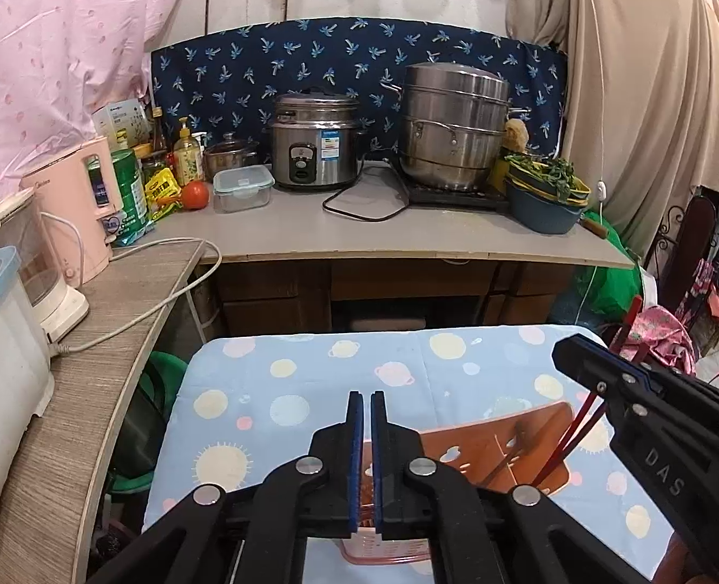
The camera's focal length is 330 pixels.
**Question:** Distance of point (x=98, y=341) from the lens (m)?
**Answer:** approximately 0.351 m

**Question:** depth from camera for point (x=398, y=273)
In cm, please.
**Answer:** approximately 76.6 cm

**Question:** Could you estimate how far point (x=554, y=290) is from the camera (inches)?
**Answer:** approximately 34.3 in

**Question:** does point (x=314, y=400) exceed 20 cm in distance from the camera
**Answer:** yes

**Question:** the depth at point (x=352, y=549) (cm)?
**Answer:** approximately 20.1 cm

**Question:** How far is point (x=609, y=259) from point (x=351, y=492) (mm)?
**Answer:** approximately 910 mm

